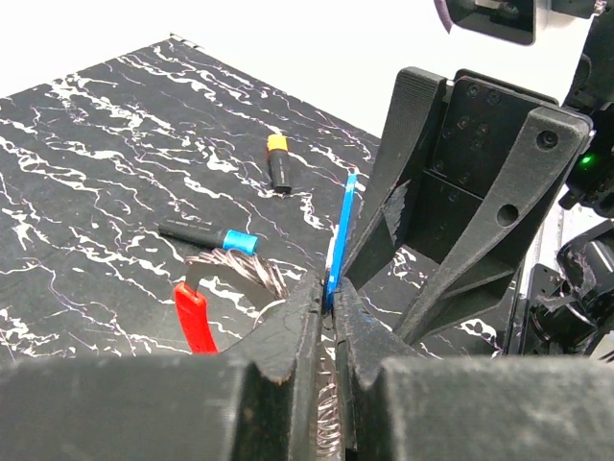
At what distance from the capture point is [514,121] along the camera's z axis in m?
0.174

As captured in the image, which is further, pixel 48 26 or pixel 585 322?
pixel 48 26

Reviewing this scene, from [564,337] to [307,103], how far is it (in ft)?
1.713

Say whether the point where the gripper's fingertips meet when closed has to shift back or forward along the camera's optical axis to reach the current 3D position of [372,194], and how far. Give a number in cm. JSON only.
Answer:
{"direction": "forward", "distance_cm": 4.5}

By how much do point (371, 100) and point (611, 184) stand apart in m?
0.522

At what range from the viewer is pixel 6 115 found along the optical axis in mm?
547

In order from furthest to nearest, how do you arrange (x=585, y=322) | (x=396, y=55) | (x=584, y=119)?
(x=396, y=55), (x=585, y=322), (x=584, y=119)

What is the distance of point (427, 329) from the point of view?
183 mm

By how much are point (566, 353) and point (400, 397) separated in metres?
0.514

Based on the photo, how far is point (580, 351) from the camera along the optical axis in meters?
0.442

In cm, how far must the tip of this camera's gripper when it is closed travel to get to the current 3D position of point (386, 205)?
6.0

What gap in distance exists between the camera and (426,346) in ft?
1.396

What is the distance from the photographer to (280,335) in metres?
0.090

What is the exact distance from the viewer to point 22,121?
0.545 m

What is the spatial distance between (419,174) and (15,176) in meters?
0.469

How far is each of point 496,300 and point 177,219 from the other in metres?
0.371

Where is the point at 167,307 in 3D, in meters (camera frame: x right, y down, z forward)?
(-0.132, 0.073, 0.402)

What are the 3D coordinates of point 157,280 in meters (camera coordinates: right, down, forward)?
(-0.147, 0.050, 0.420)

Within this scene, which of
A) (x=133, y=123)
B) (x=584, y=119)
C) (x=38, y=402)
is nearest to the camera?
(x=38, y=402)

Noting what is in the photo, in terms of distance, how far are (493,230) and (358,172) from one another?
0.452 m

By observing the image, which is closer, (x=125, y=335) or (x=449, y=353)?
(x=125, y=335)

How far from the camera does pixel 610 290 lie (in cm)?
35.6

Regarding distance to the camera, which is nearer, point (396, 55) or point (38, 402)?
point (38, 402)

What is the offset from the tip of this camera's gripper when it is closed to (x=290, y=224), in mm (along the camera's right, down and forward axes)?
(-27, -27, 360)

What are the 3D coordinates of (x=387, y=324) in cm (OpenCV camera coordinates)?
(8.6, 9.9, 43.6)

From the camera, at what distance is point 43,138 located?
0.530 m

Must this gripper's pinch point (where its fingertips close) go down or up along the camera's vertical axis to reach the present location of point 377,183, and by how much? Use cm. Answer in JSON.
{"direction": "up", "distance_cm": 4.1}
